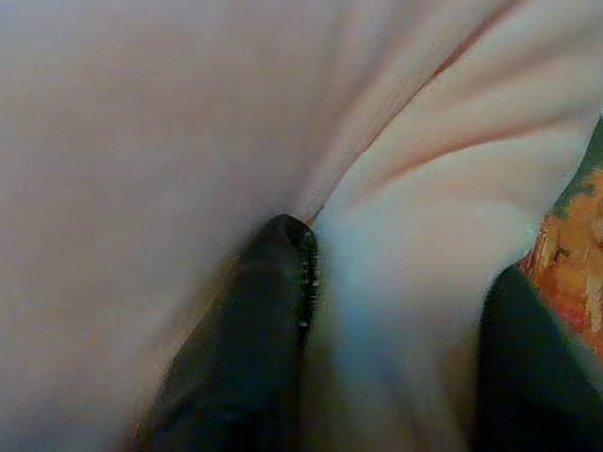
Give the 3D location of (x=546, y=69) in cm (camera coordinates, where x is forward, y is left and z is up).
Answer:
(9.4, -4.9, 3.1)

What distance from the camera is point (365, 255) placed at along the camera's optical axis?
0.08m

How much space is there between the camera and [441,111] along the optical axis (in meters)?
0.09

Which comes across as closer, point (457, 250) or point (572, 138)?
point (457, 250)

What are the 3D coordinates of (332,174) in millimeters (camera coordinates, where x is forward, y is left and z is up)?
(95, -6, 10)

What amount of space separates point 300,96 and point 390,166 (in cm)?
2.1

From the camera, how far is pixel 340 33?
0.09m

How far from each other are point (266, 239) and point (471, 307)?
0.03 m

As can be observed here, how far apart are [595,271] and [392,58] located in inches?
4.48

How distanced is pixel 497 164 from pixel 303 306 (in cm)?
4.4

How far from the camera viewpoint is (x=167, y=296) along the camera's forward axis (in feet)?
0.27

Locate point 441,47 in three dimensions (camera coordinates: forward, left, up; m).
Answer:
(0.092, -0.027, 0.034)

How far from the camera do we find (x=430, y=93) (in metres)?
0.09

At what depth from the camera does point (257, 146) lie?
8.9cm

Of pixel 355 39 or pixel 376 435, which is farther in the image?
pixel 355 39

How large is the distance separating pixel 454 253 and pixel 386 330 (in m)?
0.02

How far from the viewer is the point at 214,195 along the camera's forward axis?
8.6 centimetres

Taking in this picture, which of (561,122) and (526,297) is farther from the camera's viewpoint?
(561,122)

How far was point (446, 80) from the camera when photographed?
0.09m

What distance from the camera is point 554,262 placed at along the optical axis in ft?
0.51
